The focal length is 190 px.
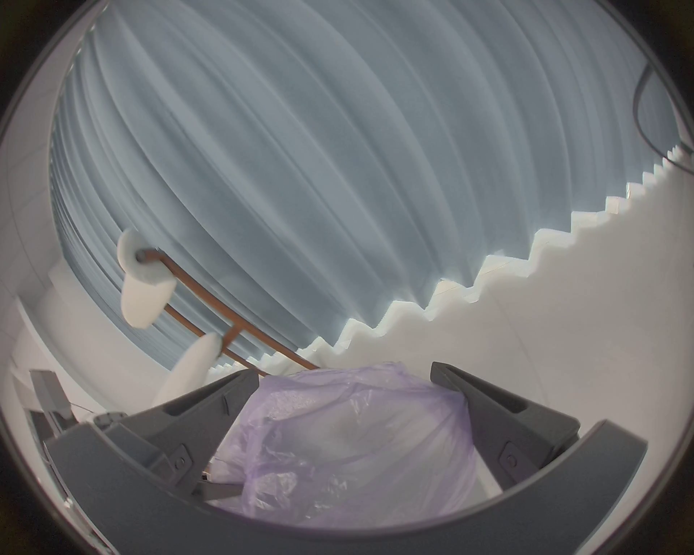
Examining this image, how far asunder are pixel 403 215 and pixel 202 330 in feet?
3.717

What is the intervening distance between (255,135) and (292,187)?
18.3 cm

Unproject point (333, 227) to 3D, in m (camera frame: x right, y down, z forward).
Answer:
(-0.036, -0.153, 0.559)

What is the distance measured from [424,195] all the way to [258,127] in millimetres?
477

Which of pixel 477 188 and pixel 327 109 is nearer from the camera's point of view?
pixel 327 109

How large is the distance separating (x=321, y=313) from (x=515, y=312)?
0.658m

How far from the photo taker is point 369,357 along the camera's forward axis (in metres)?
0.636

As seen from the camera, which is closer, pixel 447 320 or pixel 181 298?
pixel 447 320

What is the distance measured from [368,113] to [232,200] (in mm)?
475

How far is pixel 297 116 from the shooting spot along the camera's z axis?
0.310 m

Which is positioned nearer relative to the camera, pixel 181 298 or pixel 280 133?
pixel 280 133

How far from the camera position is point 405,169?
0.391 meters

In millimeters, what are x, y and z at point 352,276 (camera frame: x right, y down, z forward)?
(22, -3, 609)

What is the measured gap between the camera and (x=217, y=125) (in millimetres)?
338

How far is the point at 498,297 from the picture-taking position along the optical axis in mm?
474

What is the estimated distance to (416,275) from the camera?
54.3 cm

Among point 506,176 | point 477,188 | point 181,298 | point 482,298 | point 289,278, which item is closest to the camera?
point 506,176

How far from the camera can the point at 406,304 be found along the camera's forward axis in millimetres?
698

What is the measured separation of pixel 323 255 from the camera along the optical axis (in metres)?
0.549

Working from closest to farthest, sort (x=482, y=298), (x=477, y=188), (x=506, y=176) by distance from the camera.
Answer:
(x=506, y=176) → (x=477, y=188) → (x=482, y=298)

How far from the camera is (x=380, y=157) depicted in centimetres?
41.4

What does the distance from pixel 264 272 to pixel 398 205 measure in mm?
471

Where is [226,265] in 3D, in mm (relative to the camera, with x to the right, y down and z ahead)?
(-442, -48, 618)
